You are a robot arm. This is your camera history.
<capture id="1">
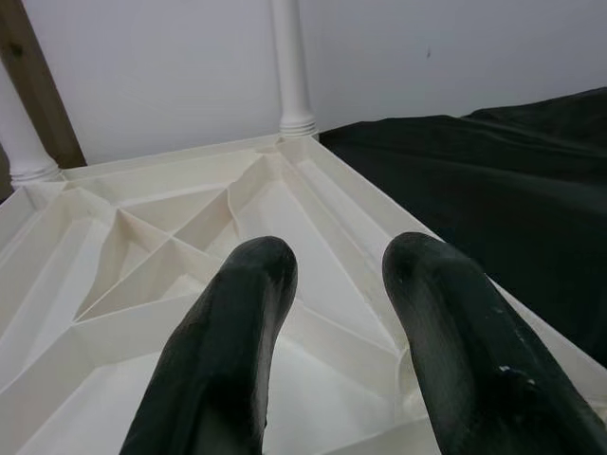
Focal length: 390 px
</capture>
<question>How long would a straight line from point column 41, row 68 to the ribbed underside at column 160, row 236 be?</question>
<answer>31.3cm</answer>
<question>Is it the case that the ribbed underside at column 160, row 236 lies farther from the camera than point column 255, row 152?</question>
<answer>No</answer>
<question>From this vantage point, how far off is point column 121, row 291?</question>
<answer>23.4cm</answer>
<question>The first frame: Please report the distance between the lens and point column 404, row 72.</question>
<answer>56.8cm</answer>
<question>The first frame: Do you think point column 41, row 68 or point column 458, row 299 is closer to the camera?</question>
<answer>Point column 458, row 299</answer>
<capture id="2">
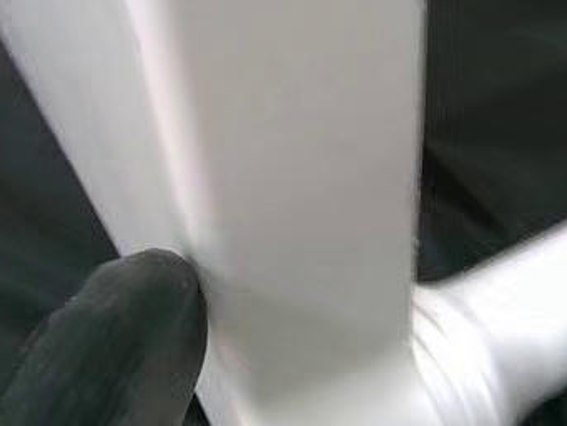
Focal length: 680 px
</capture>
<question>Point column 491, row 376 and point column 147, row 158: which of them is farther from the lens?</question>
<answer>Point column 491, row 376</answer>
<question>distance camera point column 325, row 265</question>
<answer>10.0cm</answer>
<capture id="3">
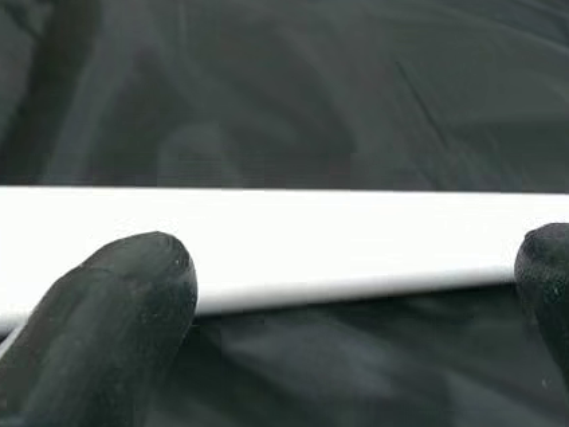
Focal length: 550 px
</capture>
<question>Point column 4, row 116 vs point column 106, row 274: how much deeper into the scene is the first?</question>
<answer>15.1cm</answer>
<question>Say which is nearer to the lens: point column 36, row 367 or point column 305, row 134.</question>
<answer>Point column 36, row 367</answer>
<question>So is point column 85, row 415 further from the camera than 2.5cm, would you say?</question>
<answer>Yes</answer>
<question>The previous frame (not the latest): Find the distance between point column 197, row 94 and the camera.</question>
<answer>7.8cm</answer>
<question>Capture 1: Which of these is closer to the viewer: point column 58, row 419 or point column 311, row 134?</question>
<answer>Point column 58, row 419</answer>
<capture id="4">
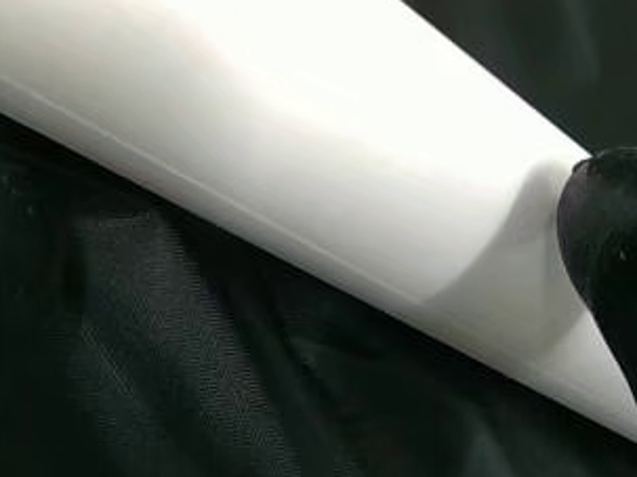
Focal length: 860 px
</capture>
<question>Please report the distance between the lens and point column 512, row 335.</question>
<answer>12.0cm</answer>
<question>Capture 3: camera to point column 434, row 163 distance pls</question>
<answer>24.2cm</answer>
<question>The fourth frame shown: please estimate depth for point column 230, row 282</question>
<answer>11.5cm</answer>
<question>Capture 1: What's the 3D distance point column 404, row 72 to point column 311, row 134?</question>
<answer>17.8cm</answer>
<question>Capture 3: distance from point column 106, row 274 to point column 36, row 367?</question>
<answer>1.7cm</answer>
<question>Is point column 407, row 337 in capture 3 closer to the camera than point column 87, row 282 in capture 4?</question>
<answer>No</answer>
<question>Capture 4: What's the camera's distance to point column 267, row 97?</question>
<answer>9.2cm</answer>
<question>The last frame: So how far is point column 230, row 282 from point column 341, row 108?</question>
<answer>3.2cm</answer>
